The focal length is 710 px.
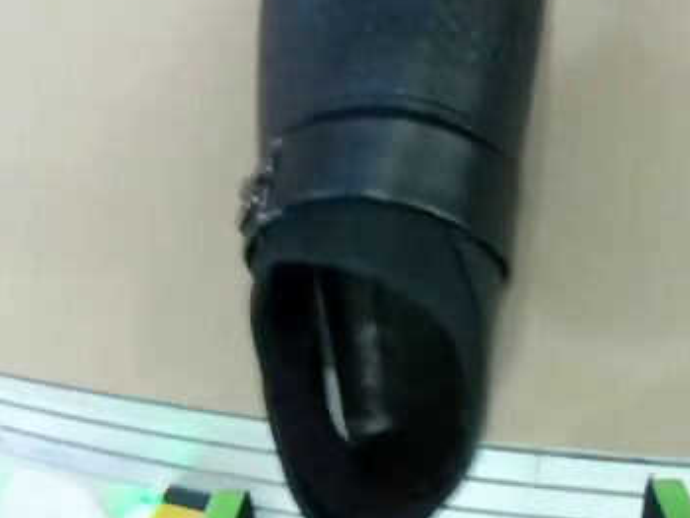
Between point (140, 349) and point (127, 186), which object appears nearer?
point (127, 186)

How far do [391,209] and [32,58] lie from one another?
198 mm

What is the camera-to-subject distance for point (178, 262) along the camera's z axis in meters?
0.300

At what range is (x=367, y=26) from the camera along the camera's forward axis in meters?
0.179

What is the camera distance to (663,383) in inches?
10.31

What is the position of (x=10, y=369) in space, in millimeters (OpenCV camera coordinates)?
(-183, 57, 359)

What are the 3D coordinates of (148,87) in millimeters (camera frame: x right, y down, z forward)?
(-78, -67, 270)

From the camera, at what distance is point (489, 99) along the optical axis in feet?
0.588

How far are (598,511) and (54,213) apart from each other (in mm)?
400

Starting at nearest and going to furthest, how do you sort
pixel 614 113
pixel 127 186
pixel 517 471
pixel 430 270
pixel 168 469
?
pixel 430 270 → pixel 614 113 → pixel 127 186 → pixel 517 471 → pixel 168 469

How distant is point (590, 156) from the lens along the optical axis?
235 mm

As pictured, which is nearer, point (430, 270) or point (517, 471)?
point (430, 270)

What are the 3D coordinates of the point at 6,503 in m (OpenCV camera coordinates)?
(-0.311, 0.213, 0.574)

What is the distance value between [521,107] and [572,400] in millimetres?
138

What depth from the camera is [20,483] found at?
586 millimetres

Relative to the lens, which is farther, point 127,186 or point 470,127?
point 127,186

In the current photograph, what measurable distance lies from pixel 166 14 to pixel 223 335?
13.7cm

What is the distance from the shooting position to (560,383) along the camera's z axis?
0.274 metres

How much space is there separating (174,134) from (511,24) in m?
0.145

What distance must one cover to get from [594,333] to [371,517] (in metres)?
0.117

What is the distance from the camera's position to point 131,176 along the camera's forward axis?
28.9 cm

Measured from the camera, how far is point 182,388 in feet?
1.076

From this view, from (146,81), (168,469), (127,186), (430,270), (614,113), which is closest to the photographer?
(430,270)
